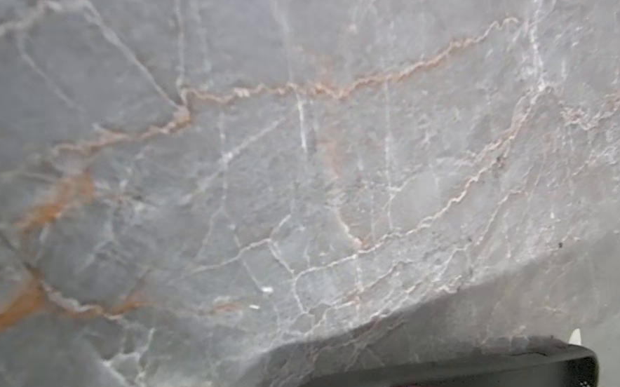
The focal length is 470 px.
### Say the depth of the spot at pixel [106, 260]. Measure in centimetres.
about 8.1 centimetres

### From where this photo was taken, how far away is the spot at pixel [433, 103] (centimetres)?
about 12.6 centimetres

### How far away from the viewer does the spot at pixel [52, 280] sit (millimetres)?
about 77 millimetres

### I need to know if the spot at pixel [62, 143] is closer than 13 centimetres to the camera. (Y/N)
Y

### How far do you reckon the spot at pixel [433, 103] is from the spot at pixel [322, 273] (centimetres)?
about 5.2 centimetres

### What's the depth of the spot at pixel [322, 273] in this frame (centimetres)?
about 10.8 centimetres

